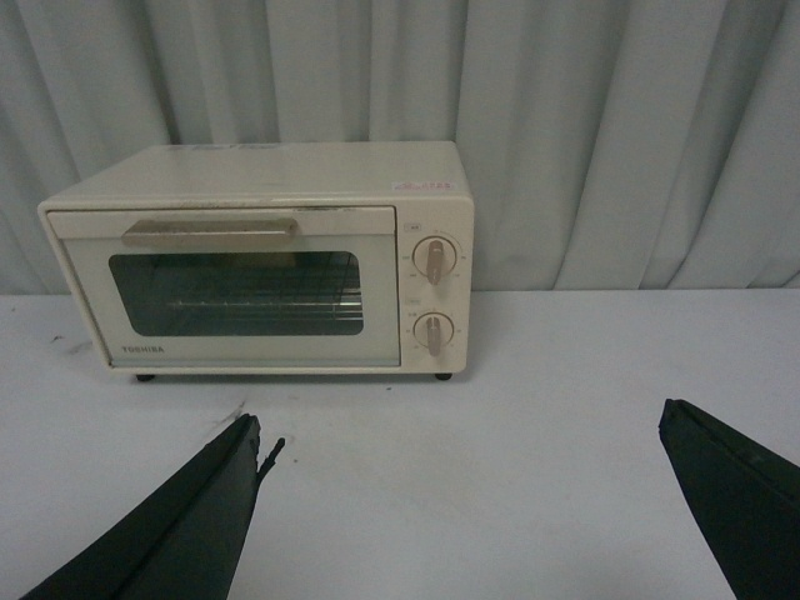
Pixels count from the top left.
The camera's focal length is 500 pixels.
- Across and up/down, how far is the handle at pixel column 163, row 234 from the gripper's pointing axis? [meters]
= left by 0.196, down by 0.076
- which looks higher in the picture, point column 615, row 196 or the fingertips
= point column 615, row 196
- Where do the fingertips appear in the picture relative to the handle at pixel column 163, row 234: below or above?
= below
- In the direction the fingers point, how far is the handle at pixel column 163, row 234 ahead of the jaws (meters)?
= 0.288
